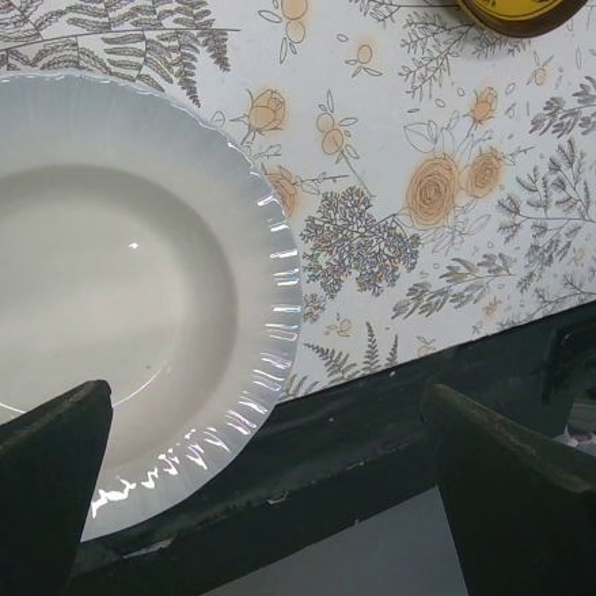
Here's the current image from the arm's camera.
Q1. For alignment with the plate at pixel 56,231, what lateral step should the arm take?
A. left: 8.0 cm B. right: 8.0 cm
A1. A.

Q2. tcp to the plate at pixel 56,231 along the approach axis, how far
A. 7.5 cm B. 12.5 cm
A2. A.

